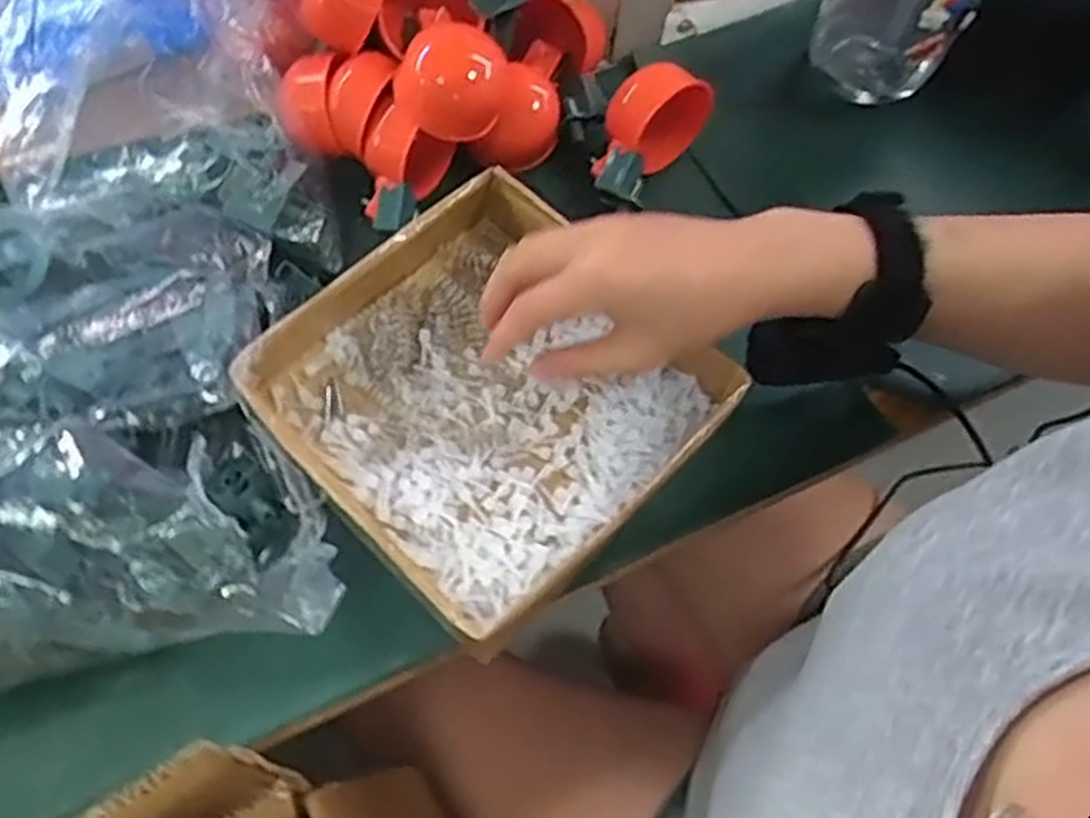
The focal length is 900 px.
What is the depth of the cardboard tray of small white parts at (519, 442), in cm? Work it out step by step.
Edges: (359, 262), (622, 525)
True span ≈ 19.1 cm
Span in pixels = √((622 − 359)² + (525 − 262)²) = 372 px
Distance = focal length × true span / span in pixels = 900 × 19.1 / 372 = 46.2 cm
